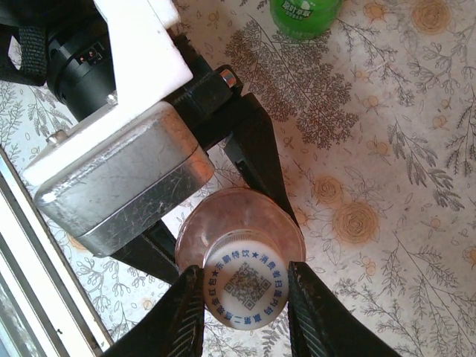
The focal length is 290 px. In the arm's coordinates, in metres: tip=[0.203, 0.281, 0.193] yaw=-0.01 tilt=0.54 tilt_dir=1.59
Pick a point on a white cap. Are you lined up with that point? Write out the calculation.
White cap: at (245, 284)
Spot straight below the gripper: (245, 278)
Error right in the picture ≈ 0.000 m
Error up in the picture ≈ 0.001 m
Picture right, in the arm's axes = (cos(yaw), sin(yaw)) = (cos(-0.01), sin(-0.01)) = (1.000, -0.010)
Picture up, in the arm's axes = (-sin(yaw), cos(yaw)) = (0.010, 1.000)
Move = error right × picture right + error up × picture up = 0.000 × (1.000, -0.010) + 0.001 × (0.010, 1.000) = (0.000, 0.001) m
Goal = tip + move = (0.203, 0.281) + (0.000, 0.001) = (0.203, 0.282) m
Length of the move = √(0.000² + 0.001²) = 0.001 m
Lined up (within 0.02 m)? 0.001 < 0.02, so yes
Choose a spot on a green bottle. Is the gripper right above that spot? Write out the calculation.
Green bottle: at (301, 18)
Spot straight below the gripper: (245, 278)
Error right in the picture ≈ 0.051 m
Error up in the picture ≈ 0.185 m
Picture right, in the arm's axes = (cos(yaw), sin(yaw)) = (cos(-0.01), sin(-0.01)) = (1.000, -0.010)
Picture up, in the arm's axes = (-sin(yaw), cos(yaw)) = (0.010, 1.000)
Move = error right × picture right + error up × picture up = 0.051 × (1.000, -0.010) + 0.185 × (0.010, 1.000) = (0.053, 0.184) m
Goal = tip + move = (0.203, 0.281) + (0.053, 0.184) = (0.256, 0.465) m
Length of the move = √(0.053² + 0.184²) = 0.191 m
Lined up (within 0.02 m)? 0.191 ≥ 0.02, so no
